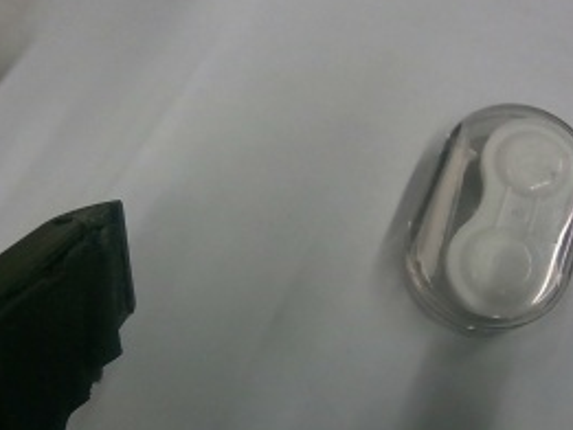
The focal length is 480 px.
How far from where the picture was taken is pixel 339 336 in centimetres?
13.0

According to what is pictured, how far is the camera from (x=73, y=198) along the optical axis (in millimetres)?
155

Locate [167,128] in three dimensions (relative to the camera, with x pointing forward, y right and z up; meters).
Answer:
(0.159, -0.039, 0.029)

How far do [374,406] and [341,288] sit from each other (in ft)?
0.105

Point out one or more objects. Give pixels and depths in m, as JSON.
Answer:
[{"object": "case", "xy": [497, 229], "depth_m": 0.116}]

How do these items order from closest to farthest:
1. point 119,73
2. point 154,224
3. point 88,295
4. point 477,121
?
point 88,295 → point 477,121 → point 154,224 → point 119,73

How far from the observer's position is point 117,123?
16.3 centimetres

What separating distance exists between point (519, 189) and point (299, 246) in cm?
6.2

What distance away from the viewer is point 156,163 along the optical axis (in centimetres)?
15.5

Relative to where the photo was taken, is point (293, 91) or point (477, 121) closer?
point (477, 121)

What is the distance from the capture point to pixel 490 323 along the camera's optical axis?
113 mm

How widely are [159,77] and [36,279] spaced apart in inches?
4.48

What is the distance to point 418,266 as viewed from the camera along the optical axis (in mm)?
120

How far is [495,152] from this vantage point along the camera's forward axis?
0.402 feet

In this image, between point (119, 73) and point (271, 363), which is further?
point (119, 73)

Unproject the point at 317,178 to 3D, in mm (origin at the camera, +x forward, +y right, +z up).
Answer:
(147, 10, 11)

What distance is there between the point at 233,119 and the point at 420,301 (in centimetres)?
8.2

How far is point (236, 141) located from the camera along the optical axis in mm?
154
